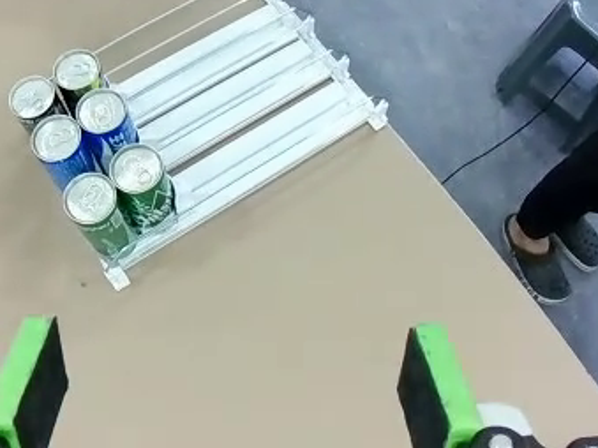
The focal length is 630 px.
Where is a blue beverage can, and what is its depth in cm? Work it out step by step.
Location: (103, 110)
Edge pixels: (86, 137), (131, 118)
Apparent size = √((131 - 86)² + (137 - 118)²) = 49 px
Actual size ≈ 4.9 cm
Depth = focal length × actual size / apparent size = 630 × 4.9 / 49 = 63.0 cm
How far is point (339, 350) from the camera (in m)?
0.657
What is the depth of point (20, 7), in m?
0.866
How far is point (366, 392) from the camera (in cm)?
63.5
